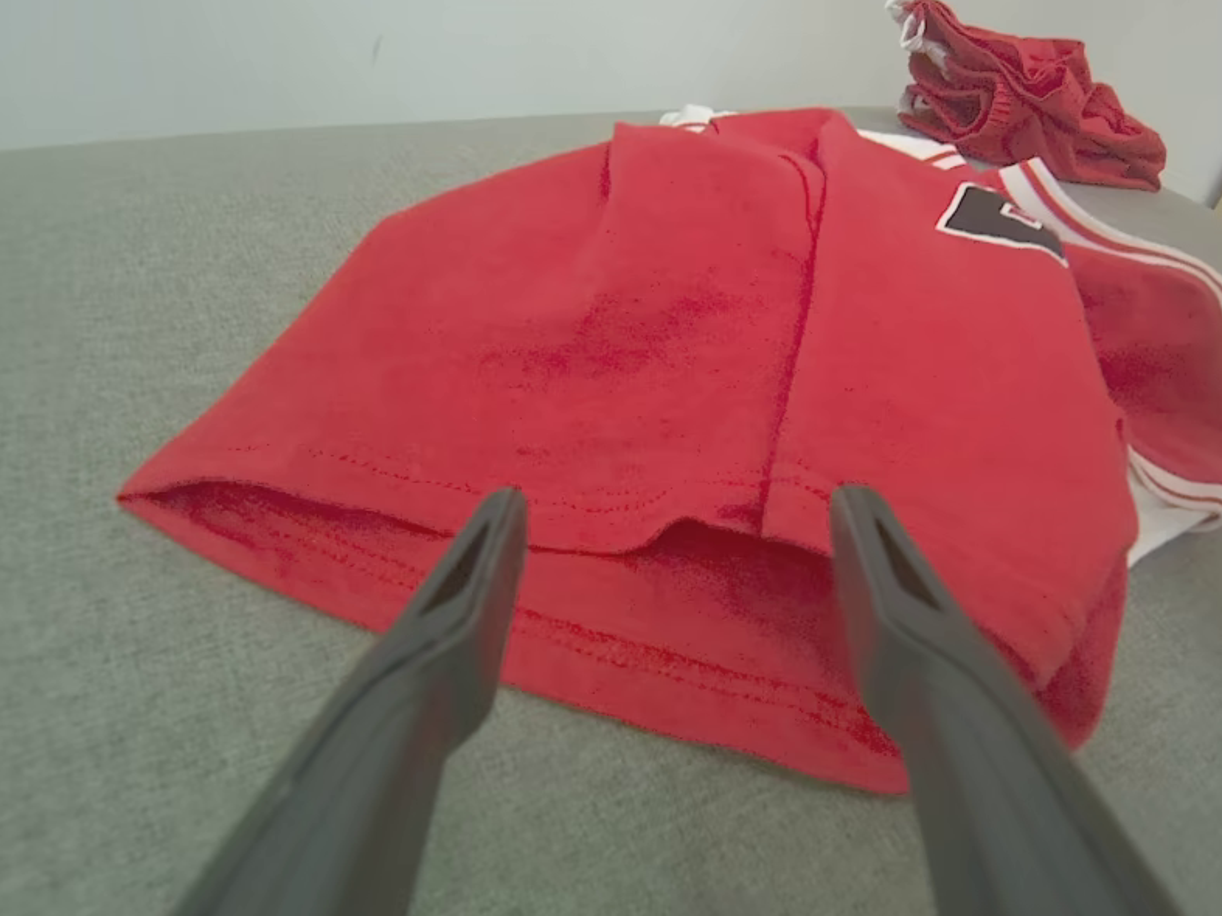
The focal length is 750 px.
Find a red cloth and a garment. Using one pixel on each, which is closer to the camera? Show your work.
Red cloth: at (1005, 100), depth ≈ 42.8 cm
Garment: at (736, 312), depth ≈ 21.3 cm
Depths: 21.3 < 42.8
Closer: garment
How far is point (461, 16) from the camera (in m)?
0.534
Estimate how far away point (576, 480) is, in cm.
19.2
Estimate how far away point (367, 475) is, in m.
0.181
